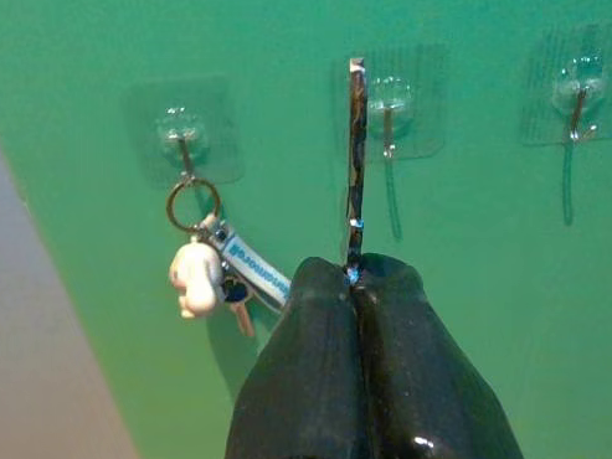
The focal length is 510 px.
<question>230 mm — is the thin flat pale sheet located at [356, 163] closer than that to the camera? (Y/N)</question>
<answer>Y</answer>
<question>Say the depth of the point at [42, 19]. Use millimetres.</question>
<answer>212 mm</answer>
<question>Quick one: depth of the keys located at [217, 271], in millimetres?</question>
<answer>250 mm</answer>
